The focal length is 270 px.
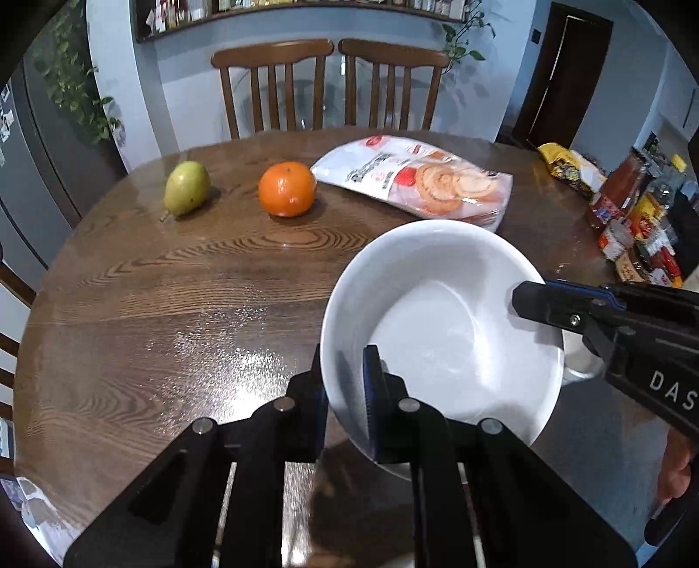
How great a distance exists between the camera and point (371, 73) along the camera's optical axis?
0.831 m

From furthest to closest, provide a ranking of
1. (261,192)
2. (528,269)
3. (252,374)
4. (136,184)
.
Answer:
1. (136,184)
2. (261,192)
3. (252,374)
4. (528,269)

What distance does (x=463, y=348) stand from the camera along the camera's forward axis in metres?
0.139

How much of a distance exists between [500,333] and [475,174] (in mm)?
201

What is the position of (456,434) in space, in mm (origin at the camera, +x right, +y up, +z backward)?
(32, -45, -67)

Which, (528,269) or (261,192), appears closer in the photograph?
(528,269)

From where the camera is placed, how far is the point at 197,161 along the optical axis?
0.348 metres

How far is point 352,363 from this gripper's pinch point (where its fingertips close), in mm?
21

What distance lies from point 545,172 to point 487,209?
38.3 cm

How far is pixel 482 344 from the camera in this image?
13.8 cm

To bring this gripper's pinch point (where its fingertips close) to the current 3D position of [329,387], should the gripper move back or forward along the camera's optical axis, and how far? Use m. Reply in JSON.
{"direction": "back", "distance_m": 0.040}

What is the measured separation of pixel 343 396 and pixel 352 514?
12.2cm

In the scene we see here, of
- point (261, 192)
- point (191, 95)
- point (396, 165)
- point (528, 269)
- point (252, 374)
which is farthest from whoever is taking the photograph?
point (191, 95)

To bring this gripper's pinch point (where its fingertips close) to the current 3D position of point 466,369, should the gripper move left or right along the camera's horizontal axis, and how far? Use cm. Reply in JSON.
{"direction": "right", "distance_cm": 6.5}

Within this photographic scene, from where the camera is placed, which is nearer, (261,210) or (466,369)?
(466,369)

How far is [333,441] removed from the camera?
163 millimetres

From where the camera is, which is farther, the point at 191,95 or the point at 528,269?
the point at 191,95

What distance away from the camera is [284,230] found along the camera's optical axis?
0.874ft

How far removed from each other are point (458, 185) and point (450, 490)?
0.263m

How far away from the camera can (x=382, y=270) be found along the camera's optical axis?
123 millimetres

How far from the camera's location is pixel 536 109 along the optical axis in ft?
7.221

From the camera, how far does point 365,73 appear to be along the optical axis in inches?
32.80

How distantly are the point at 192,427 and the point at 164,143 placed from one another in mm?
1367

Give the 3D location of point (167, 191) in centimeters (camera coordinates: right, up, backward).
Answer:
(-21.2, 10.9, -24.2)

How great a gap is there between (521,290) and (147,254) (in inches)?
13.46

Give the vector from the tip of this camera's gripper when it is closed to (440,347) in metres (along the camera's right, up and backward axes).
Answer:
(0.049, 0.001, -0.009)

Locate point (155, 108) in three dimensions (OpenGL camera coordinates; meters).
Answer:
(-0.858, 0.776, -0.737)
